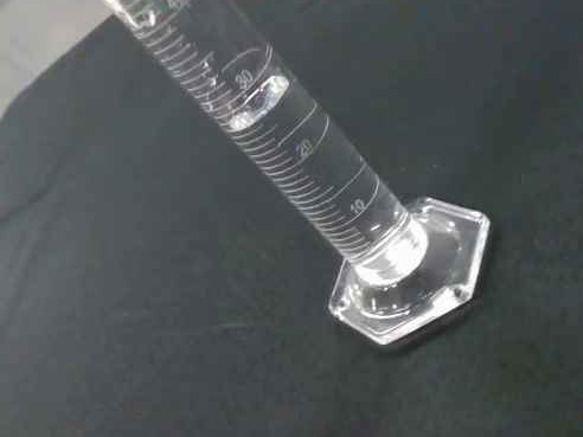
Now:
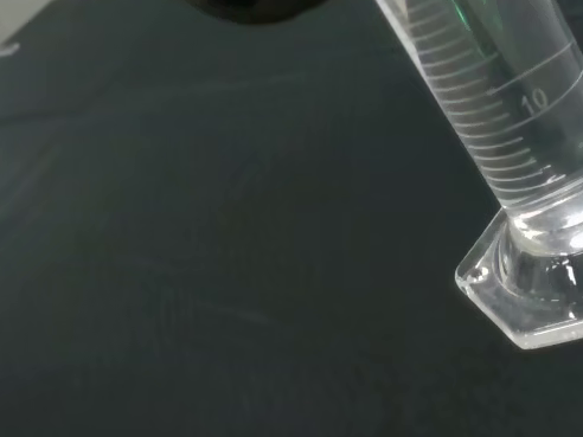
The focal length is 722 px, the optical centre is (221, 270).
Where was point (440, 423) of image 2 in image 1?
[439, 361]
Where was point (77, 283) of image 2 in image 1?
[70, 359]
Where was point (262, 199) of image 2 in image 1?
[217, 203]
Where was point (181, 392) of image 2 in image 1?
[181, 432]
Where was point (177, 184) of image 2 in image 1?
[139, 223]
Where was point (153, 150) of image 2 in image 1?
[114, 201]
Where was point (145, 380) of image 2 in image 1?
[145, 433]
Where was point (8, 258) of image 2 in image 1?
[9, 361]
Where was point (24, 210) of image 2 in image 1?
[15, 308]
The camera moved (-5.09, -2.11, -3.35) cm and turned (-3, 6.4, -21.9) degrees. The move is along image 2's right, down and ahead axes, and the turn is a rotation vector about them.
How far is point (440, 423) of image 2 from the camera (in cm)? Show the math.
Same point in image 1: (439, 361)
Lens distortion: small
Without the rotation = (439, 361) rotated by (3, -6.4, 21.9) degrees = (313, 379)
Shift in x = 313 - 440 = -127 px
Pixels from centre = 313 - 221 = 92 px
Depth = (focal length × move right - pixels from centre × move ahead) / shift = (722 × (-5.09) - 92 × (-3.35)) / (-127) = (-3674.98 - (-308.2)) / (-127) = -3366.78 / (-127) = 26.5 cm
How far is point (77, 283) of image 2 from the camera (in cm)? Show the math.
Same point in image 1: (70, 359)
Lens distortion: small
Without the rotation = (70, 359) rotated by (3, -6.4, 21.9) degrees = (-30, 244)
Shift in x = -30 - 77 = -107 px
Pixels from centre = -30 - 221 = -251 px
Depth = (focal length × move right - pixels from centre × move ahead) / shift = (722 × (-5.09) - (-251) × (-3.35)) / (-107) = (-3674.98 - 840.85) / (-107) = -4515.83 / (-107) = 42.2 cm
